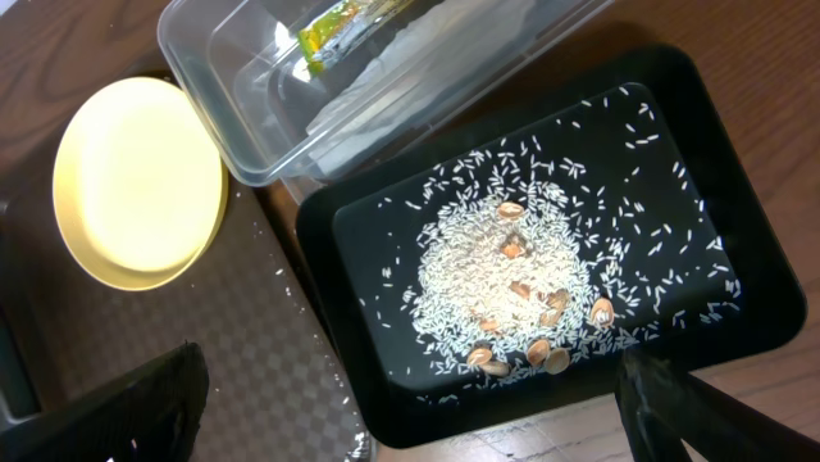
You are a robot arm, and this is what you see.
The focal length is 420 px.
Q: From this vantage point, how far off is the black tray at (346, 244)?
A: roughly 0.328 metres
Q: How far do the fingertips need to slide left or right to match up with the black tray at (346, 244)?
A: left by 0.048 metres
